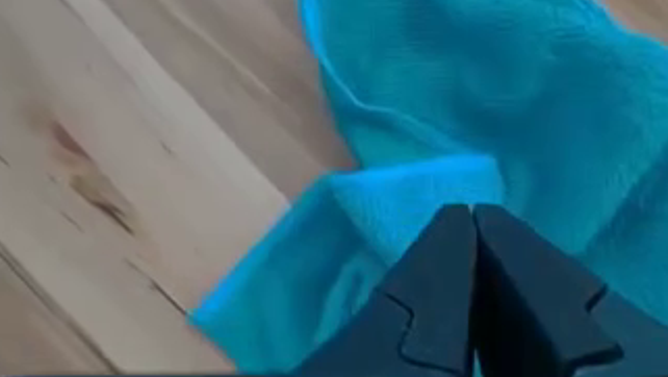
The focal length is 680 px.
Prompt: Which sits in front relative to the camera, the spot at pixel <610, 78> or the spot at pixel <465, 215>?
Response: the spot at pixel <465, 215>

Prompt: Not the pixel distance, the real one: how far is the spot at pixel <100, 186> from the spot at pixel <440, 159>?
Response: around 5 inches

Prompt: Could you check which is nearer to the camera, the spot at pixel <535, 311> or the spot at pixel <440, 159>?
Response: the spot at pixel <535, 311>

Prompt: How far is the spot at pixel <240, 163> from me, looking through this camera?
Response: around 10 inches

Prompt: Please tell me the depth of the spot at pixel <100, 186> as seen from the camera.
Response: around 11 inches

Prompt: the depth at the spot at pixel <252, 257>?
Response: around 10 inches

